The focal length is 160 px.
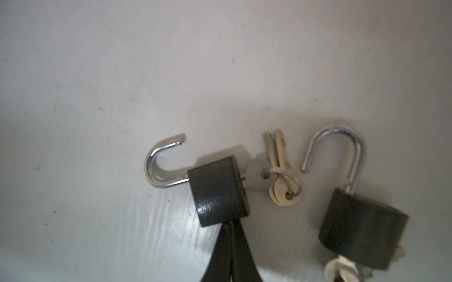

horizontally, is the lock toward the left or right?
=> right
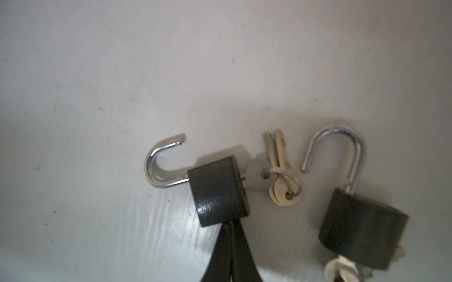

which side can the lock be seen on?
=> right
